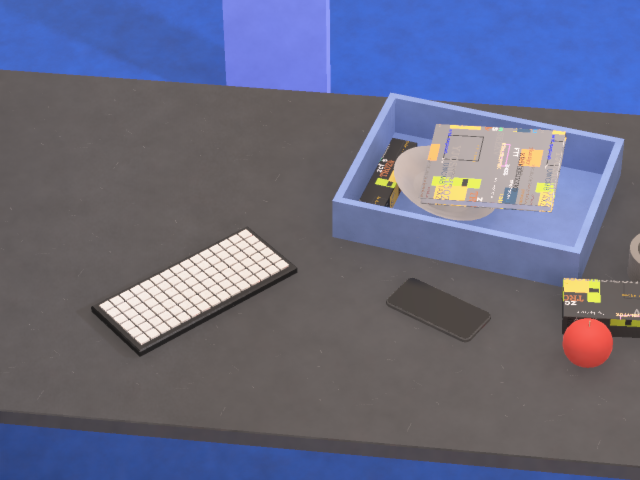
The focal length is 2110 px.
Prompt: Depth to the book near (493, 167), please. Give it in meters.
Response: 3.35m

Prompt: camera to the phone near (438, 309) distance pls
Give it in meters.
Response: 3.22m

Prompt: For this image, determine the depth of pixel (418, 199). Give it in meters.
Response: 3.38m

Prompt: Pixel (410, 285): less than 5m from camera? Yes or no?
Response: yes

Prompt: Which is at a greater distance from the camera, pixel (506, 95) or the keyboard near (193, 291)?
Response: pixel (506, 95)

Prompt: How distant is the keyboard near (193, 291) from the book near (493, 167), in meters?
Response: 0.52m

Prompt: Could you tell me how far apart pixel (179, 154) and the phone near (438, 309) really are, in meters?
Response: 0.58m

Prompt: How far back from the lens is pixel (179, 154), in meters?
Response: 3.53m

